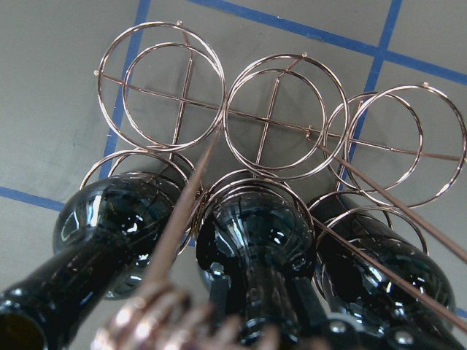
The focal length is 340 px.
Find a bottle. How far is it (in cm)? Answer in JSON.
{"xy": [109, 226], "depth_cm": 17.1}
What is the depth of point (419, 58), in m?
0.336
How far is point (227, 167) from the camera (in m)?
0.350
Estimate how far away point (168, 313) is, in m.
0.122
